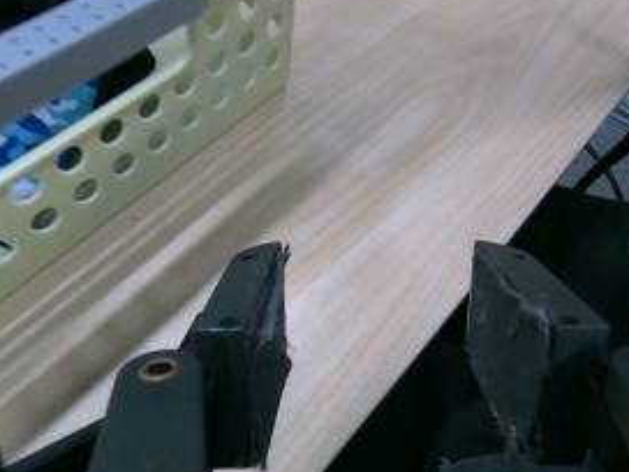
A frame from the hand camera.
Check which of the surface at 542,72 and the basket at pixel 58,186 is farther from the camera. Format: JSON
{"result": "surface at 542,72"}
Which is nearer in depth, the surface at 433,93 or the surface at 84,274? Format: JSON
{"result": "surface at 84,274"}
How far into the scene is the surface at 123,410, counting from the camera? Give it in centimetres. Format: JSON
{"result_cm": 6.2}
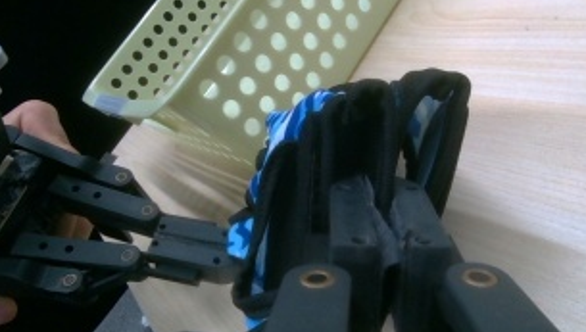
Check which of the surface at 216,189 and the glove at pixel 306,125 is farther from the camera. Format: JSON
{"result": "surface at 216,189"}
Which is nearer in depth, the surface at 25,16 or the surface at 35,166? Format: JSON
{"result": "surface at 35,166"}
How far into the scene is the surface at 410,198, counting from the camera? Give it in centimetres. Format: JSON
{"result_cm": 9.2}
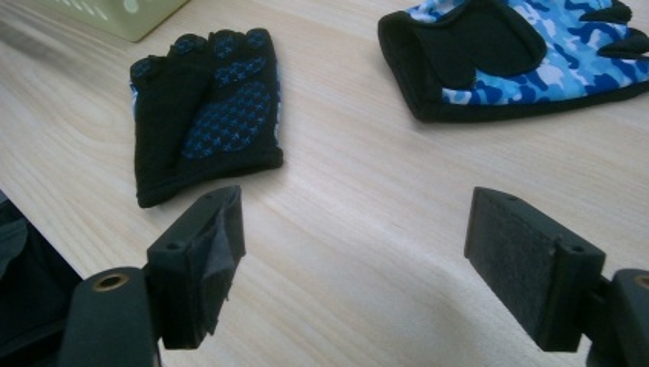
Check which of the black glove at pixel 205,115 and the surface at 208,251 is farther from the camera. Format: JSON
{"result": "black glove at pixel 205,115"}
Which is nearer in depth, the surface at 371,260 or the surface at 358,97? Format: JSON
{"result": "surface at 371,260"}
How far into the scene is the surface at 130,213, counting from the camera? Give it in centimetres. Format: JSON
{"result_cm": 16.1}
